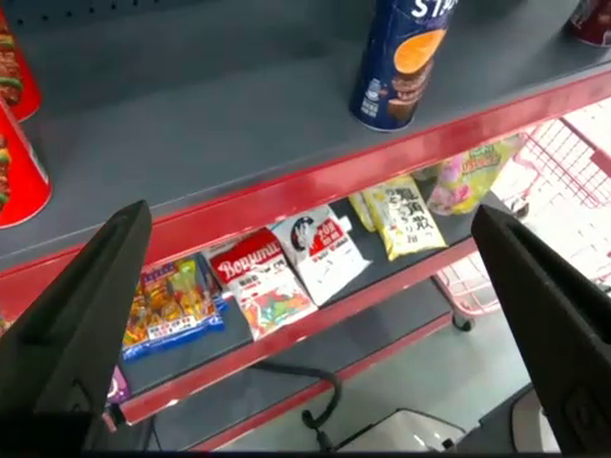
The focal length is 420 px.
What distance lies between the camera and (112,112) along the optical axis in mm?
386

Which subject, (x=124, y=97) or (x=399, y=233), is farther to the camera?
(x=399, y=233)

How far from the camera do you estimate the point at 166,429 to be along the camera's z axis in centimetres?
94.9

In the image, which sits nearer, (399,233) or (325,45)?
(325,45)

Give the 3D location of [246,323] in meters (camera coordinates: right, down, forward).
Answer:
(-0.101, 0.162, 0.705)

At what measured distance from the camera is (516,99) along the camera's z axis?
1.536 ft

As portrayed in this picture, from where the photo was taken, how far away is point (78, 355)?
0.077 meters

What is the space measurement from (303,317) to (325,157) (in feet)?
1.363

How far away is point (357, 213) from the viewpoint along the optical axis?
2.857 ft

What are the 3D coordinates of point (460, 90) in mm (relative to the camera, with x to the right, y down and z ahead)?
(166, -148, 460)

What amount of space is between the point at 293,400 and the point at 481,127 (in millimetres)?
831

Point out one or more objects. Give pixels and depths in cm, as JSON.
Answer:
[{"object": "pink cart", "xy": [589, 152], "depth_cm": 80.9}]

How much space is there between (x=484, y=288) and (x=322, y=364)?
1.824 ft

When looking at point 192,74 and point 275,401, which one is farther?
point 275,401

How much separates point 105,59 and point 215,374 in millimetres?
492

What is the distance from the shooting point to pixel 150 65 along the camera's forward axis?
1.425 ft

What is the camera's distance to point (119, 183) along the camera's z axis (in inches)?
13.18

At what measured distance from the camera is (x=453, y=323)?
52.68 inches
